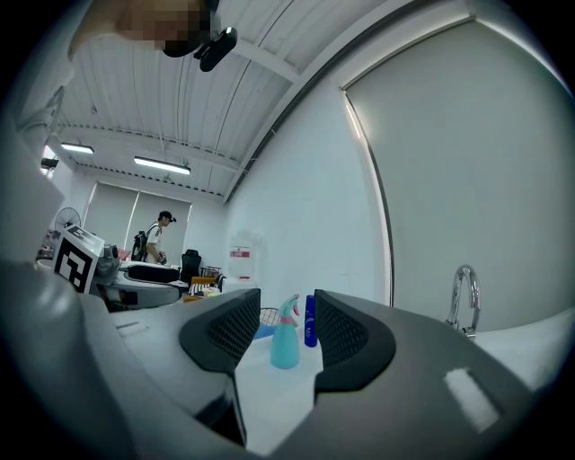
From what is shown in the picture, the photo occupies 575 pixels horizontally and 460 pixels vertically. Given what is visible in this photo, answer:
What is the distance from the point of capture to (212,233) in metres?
3.545

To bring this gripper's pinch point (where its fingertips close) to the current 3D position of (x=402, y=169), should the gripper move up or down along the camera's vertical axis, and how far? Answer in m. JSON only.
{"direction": "up", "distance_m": 0.327}

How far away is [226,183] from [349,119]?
3.223 metres

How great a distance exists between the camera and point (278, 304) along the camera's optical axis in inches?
34.32

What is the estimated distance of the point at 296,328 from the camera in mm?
476

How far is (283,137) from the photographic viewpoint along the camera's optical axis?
1368 millimetres

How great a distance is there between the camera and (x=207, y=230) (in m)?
3.506

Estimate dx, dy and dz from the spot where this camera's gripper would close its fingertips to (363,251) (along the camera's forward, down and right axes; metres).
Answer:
(0.380, 0.044, 0.299)

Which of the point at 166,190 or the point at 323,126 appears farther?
the point at 166,190

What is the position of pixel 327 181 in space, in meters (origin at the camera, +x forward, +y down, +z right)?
(0.719, -0.252, 0.216)

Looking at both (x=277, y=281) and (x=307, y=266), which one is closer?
(x=307, y=266)

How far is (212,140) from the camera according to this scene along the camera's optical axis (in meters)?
1.850

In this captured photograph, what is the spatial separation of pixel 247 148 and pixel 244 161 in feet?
0.725

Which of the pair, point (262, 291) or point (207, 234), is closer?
point (262, 291)

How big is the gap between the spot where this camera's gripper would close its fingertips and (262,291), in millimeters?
1130

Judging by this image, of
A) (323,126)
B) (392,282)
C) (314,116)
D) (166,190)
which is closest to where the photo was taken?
(392,282)

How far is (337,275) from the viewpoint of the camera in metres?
0.558

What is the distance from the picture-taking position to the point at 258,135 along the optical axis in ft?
5.278

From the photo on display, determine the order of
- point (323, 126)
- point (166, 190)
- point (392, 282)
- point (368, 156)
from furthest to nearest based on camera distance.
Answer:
point (166, 190), point (323, 126), point (368, 156), point (392, 282)

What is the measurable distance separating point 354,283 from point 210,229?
393.1 centimetres

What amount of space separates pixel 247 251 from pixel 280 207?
53.0cm

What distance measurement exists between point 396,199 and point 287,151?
104.7 cm

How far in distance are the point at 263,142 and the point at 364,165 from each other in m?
1.777

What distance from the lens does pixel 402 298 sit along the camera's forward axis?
1.390ft

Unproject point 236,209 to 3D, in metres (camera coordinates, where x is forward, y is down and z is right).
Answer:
(2.572, -0.327, -1.022)

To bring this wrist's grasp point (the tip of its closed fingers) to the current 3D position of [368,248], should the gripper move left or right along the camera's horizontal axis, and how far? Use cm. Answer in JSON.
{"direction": "right", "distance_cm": 31.2}

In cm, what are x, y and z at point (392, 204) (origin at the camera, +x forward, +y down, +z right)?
(54.1, -10.3, 48.4)
